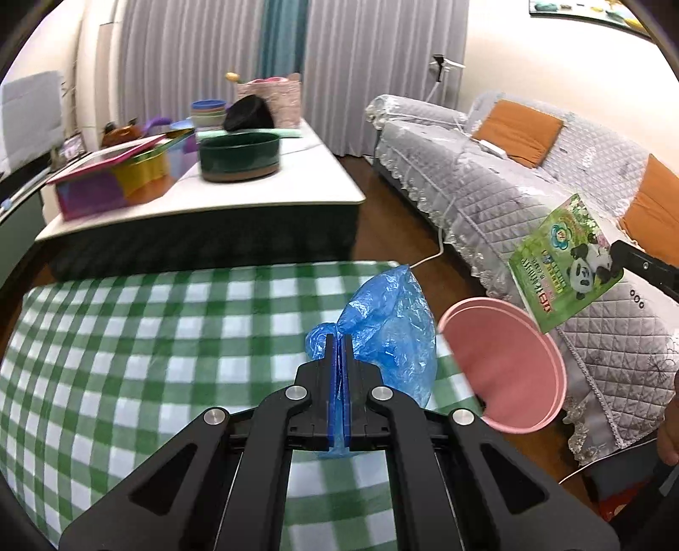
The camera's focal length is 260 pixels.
Let me know how far beyond the spot at pixel (508, 363) the spot at pixel (393, 243) sits along the viewing direction. I need it in cm.
65.4 cm
From the camera's point of view, is the spot at pixel (330, 429) or the spot at pixel (411, 87) farther away?
The spot at pixel (411, 87)
What depth would a depth sensor at the camera report for the spot at pixel (519, 329)? I need it in cm.
39.4 cm
depth check: the spot at pixel (151, 408) vs the spot at pixel (438, 216), which is farther
The spot at pixel (438, 216)
